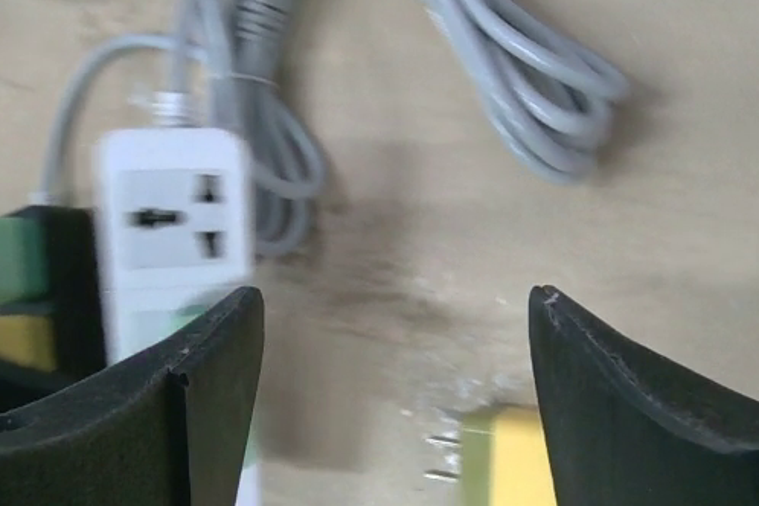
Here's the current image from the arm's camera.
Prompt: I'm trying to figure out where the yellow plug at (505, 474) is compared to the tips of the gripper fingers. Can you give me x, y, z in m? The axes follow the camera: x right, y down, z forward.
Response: 0.037, 0.068, 0.076

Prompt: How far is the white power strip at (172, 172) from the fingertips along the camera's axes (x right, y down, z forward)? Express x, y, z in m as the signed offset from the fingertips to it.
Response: -0.077, -0.035, 0.076

